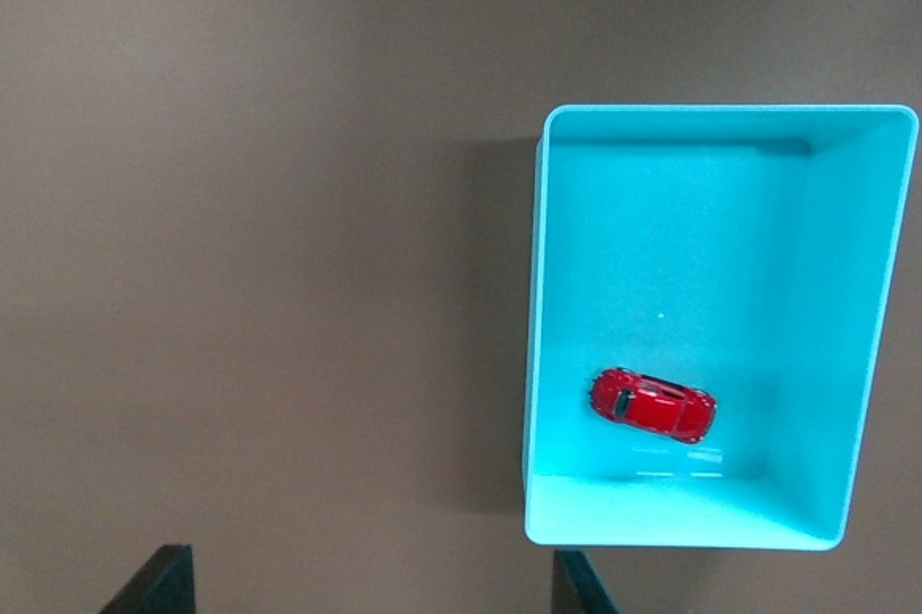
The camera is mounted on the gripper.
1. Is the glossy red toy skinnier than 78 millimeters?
Yes.
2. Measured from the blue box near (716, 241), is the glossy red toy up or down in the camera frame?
down
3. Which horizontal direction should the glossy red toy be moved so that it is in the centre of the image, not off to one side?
left
